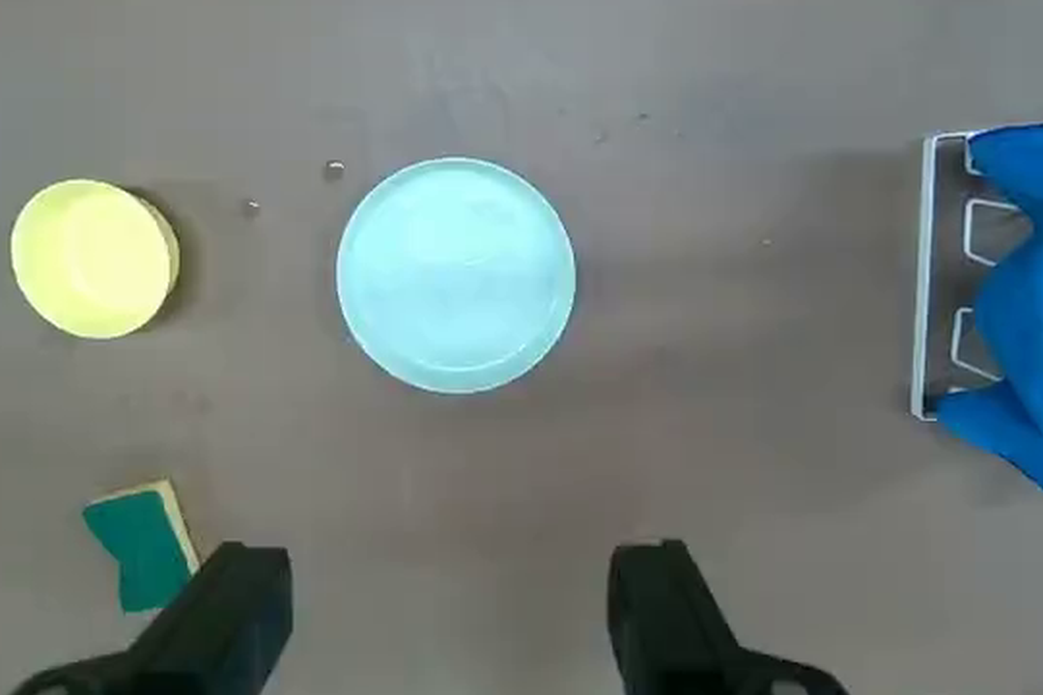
[request] Estimate, in the real 3D scene, the distance from the pale mint IKEA plate seen at (454, 255) to the yellow dish seen at (95, 251).
[reply] Looks like 11.2 in.
[request] teleop here, will the pale mint IKEA plate fit between the pads at 5.8 in open?
[reply] No
[request] What's the range from the camera to the sponge?
[reply] Looks like 24.4 in.
